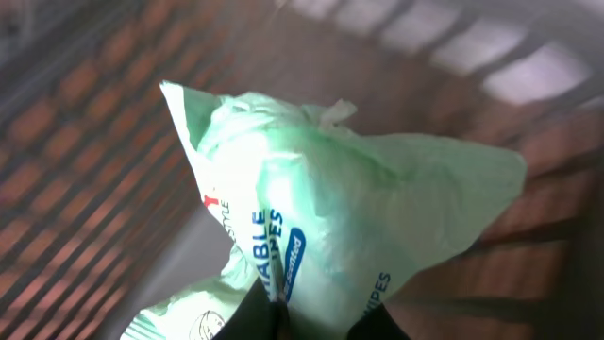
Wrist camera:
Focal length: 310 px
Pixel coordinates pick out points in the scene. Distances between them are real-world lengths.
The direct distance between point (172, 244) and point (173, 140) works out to 130 mm.
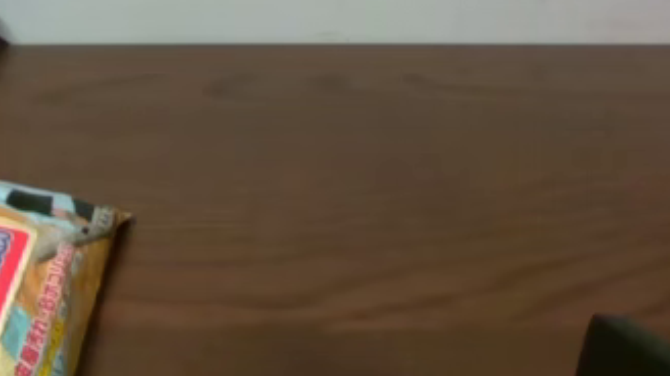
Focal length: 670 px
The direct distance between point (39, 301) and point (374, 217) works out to 204 mm.
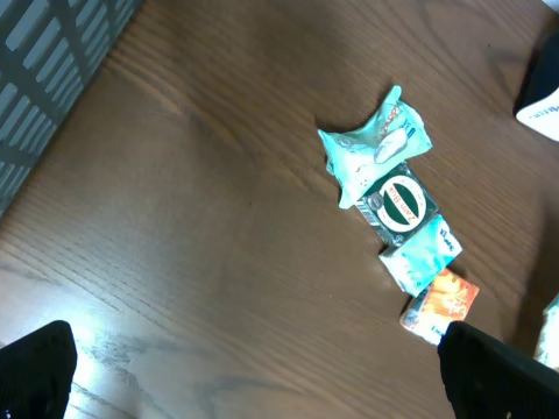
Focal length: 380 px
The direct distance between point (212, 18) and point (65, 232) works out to 237 mm.
